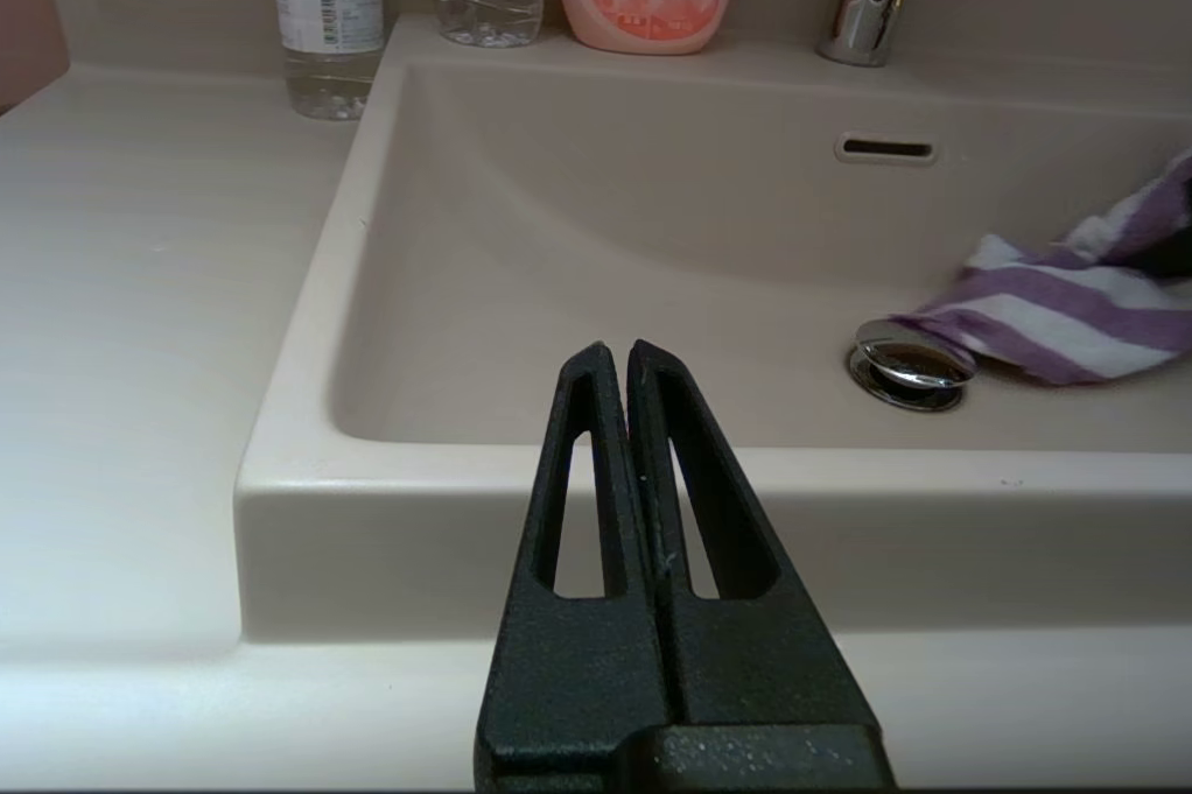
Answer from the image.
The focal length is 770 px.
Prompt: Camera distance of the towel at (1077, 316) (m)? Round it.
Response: approximately 0.40 meters

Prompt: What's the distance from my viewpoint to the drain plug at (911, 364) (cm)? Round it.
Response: approximately 41 centimeters

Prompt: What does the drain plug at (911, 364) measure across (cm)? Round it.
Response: approximately 6 centimeters

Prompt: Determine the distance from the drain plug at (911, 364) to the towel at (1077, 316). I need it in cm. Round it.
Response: approximately 9 centimeters

